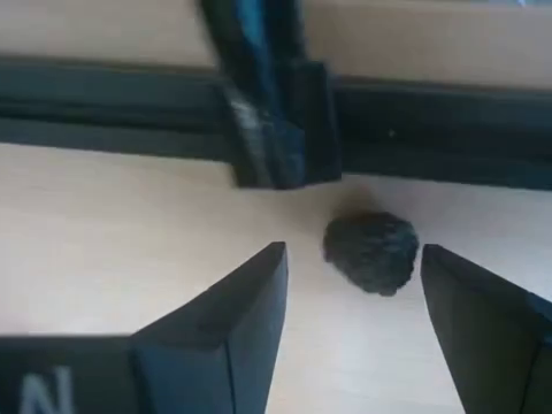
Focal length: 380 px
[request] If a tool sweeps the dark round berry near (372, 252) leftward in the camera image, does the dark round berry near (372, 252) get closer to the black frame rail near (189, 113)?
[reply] yes
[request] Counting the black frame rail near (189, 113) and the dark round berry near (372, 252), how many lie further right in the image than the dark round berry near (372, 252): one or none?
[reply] none
